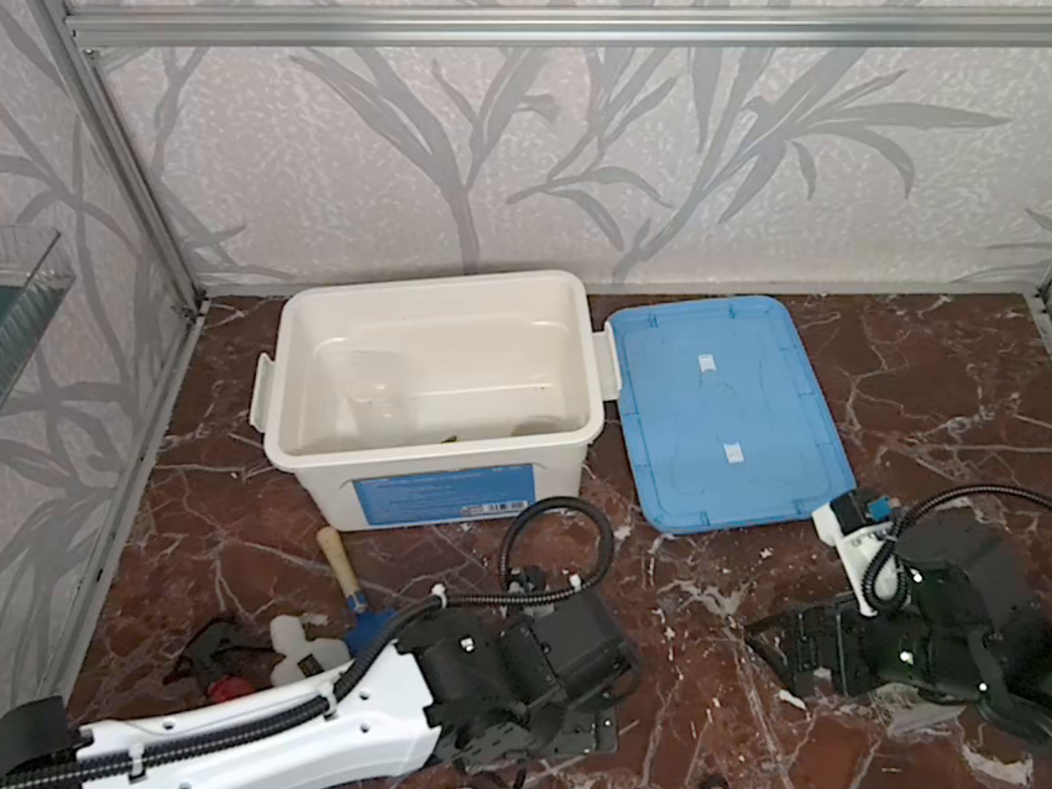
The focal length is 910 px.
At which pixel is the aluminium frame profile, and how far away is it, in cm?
(99, 27), 95.7 cm
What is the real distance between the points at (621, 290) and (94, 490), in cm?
70.0
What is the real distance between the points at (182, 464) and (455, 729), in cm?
67.3
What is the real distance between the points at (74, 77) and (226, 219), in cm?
25.3
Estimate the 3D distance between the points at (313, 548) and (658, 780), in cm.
43.2
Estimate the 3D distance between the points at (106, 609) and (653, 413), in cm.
63.2
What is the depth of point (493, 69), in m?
1.03
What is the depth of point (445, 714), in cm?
51.8
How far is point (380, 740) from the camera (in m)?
0.50
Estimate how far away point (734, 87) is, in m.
1.05
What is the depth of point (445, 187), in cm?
115.6
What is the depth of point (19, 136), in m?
0.92
